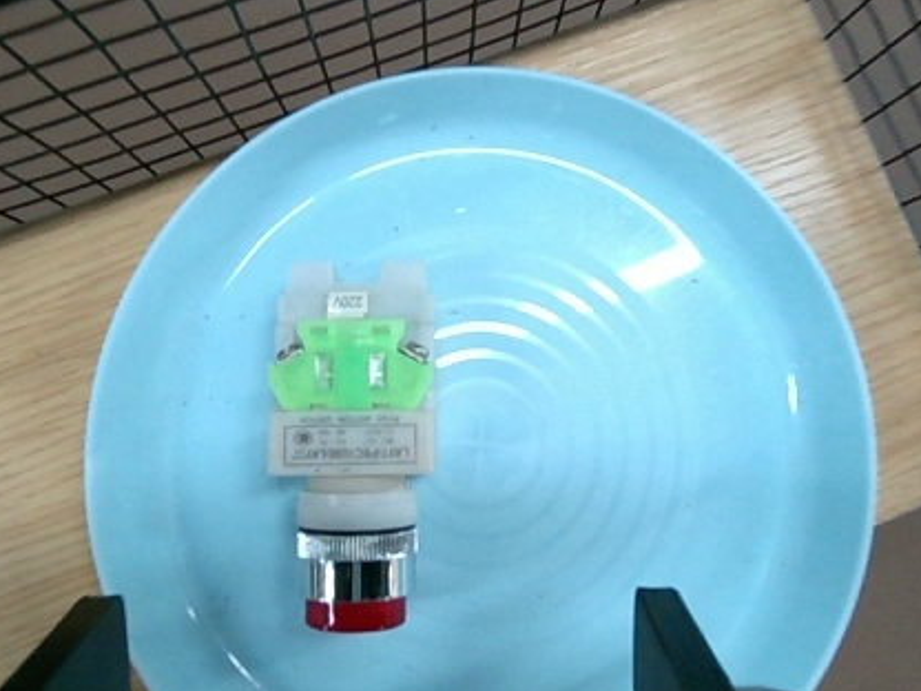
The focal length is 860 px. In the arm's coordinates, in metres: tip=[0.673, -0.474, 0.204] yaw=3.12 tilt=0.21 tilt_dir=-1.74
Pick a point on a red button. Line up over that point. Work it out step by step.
Red button: pixel (324, 614)
Going straight down, the gripper lands at: (391, 578)
Offset right in the image ≈ -0.015 m
Offset up in the image ≈ -0.007 m
Image right, in the arm's axes = (cos(yaw), sin(yaw)) = (cos(3.12), sin(3.12)) = (-1.000, 0.022)
Image up, in the arm's axes = (-sin(yaw), cos(yaw)) = (-0.022, -1.000)
Move = offset right × image right + offset up × image up = -0.015 × (-1.000, 0.022) + (-0.007) × (-0.022, -1.000) = (0.015, 0.007) m
New position = tip + move = (0.673, -0.474) + (0.015, 0.007) = (0.688, -0.467) m
Distance to move = √(0.015² + 0.007²) = 0.017 m
Lined up already (within 0.02 m)? 0.017 < 0.02, so yes
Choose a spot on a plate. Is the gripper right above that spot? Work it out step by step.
Plate: pixel (658, 410)
Going straight down, the gripper lands at: (391, 578)
Offset right in the image ≈ 0.068 m
Offset up in the image ≈ 0.035 m
Image right, in the arm's axes = (cos(yaw), sin(yaw)) = (cos(3.12), sin(3.12)) = (-1.000, 0.022)
Image up, in the arm's axes = (-sin(yaw), cos(yaw)) = (-0.022, -1.000)
Move = offset right × image right + offset up × image up = 0.068 × (-1.000, 0.022) + 0.035 × (-0.022, -1.000) = (-0.069, -0.034) m
New position = tip + move = (0.673, -0.474) + (-0.069, -0.034) = (0.604, -0.508) m
Distance to move = √((-0.069)² + (-0.034)²) = 0.077 m
Lined up (within 0.02 m)? 0.077 ≥ 0.02, so no
